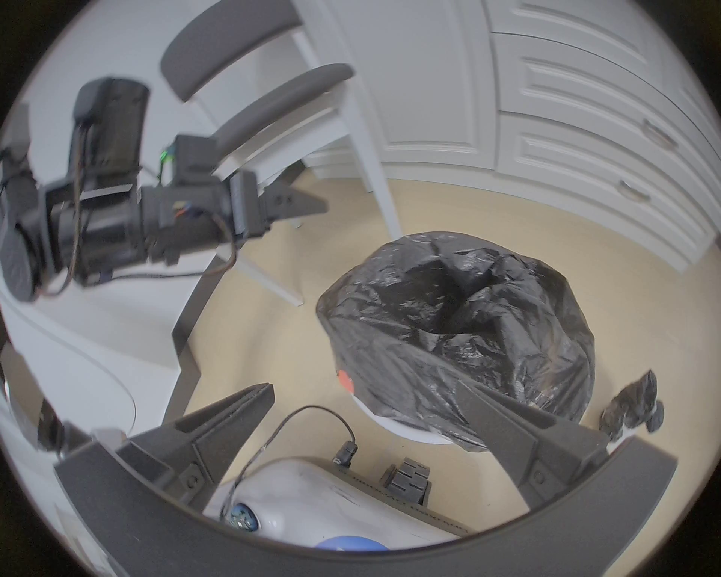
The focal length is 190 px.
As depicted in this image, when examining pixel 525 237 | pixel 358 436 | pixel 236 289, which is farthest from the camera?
pixel 236 289

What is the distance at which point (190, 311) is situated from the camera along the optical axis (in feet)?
2.50

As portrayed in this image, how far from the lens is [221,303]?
2.503ft

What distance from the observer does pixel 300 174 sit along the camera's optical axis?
1.01 m

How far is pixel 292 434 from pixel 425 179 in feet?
2.90

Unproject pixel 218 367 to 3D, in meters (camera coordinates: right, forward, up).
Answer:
(-0.542, 0.610, -0.299)

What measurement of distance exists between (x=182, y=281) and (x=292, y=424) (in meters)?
0.81

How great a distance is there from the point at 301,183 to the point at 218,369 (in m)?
0.96

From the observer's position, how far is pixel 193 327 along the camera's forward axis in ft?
2.59

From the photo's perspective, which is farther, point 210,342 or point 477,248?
point 210,342

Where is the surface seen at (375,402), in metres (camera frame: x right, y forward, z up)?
(0.014, 0.163, -0.104)

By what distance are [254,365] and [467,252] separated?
25.33 inches

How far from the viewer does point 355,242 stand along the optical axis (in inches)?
24.05

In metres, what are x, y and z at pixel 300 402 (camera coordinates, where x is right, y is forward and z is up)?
(-0.155, 0.448, -0.294)

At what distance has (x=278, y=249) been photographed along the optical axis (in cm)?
75.4

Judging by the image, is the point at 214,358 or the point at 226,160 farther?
the point at 214,358

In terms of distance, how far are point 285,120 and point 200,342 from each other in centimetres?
95.1

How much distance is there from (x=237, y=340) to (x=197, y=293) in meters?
0.40

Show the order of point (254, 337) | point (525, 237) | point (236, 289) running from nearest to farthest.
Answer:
point (525, 237), point (254, 337), point (236, 289)

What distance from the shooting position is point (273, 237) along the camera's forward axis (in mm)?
816

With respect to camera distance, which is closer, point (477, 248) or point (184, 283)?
point (477, 248)

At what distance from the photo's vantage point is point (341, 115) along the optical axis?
203 millimetres

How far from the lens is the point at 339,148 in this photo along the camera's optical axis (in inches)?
25.58
